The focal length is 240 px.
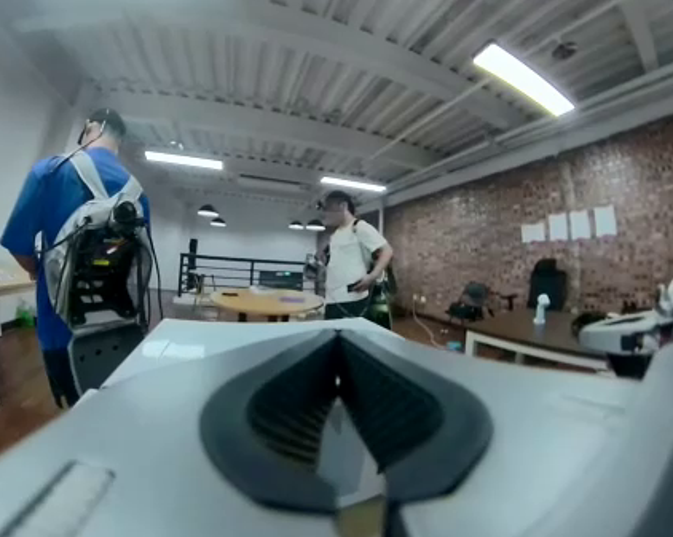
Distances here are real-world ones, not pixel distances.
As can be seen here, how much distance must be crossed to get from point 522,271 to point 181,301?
5.117 m

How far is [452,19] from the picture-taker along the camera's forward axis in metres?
1.078

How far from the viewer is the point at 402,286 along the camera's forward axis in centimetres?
467.4

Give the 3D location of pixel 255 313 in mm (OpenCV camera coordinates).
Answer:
(-523, 305, 1555)

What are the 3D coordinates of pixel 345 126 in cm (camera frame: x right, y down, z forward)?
(13.0, -189.0, 283.6)

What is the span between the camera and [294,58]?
1.609m

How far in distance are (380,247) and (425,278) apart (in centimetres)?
280.1

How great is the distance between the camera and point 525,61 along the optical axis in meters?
0.881

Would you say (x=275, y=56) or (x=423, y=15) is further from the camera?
(x=275, y=56)

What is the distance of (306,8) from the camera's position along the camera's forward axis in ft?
3.557

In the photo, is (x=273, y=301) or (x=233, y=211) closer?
(x=273, y=301)

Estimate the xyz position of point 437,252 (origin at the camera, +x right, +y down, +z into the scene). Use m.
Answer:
(1.684, -0.225, 3.856)

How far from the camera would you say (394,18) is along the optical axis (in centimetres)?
114.0

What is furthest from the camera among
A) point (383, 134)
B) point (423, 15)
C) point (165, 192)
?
point (165, 192)

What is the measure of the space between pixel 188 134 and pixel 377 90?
9.669 feet

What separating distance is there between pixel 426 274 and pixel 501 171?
205.8 cm

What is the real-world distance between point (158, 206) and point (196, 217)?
86.9 cm

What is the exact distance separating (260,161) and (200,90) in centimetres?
209.1

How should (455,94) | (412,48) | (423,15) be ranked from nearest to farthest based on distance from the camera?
(423,15), (412,48), (455,94)

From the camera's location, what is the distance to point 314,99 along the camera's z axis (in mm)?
2253

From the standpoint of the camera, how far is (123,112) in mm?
1826

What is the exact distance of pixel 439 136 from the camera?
2959 mm
